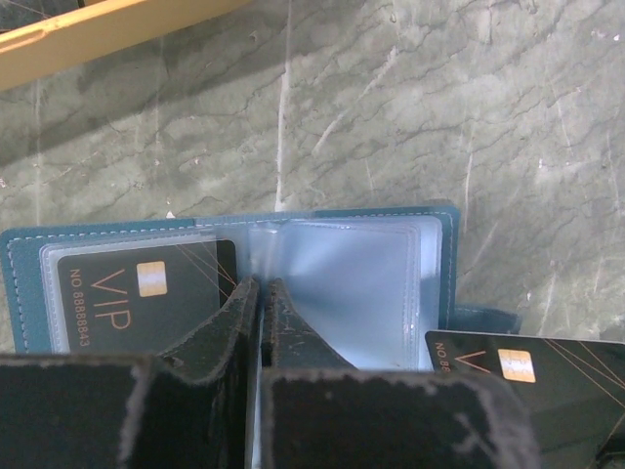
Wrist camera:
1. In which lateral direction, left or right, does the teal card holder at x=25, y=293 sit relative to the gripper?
left
